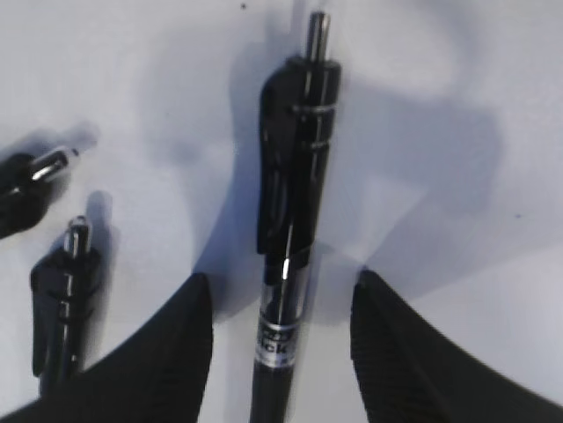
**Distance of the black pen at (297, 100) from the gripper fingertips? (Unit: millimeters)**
57 mm.

